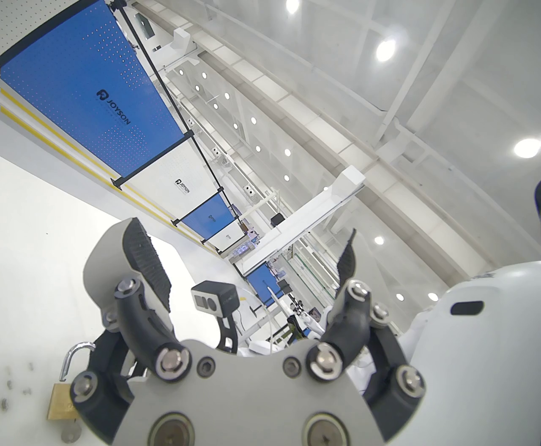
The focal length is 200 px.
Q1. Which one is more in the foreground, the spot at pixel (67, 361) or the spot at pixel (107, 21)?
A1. The spot at pixel (67, 361)

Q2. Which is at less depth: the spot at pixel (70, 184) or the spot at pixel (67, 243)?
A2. The spot at pixel (67, 243)

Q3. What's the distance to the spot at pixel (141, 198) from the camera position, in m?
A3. 2.86 m

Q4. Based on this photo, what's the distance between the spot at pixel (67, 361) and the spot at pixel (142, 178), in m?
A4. 2.82 m

